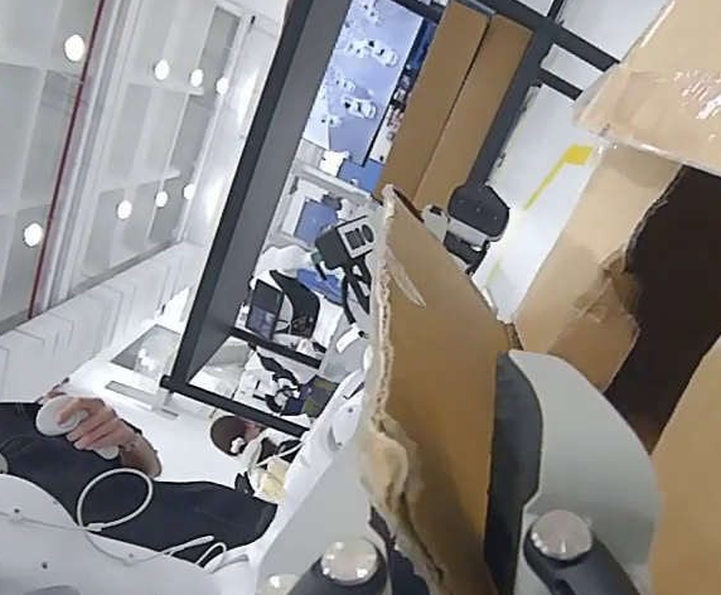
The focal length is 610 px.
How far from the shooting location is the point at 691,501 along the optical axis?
16.1 cm

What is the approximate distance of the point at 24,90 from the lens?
17.485ft

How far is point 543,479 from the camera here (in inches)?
3.63

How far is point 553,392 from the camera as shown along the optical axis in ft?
0.35

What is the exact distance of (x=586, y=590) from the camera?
72 mm
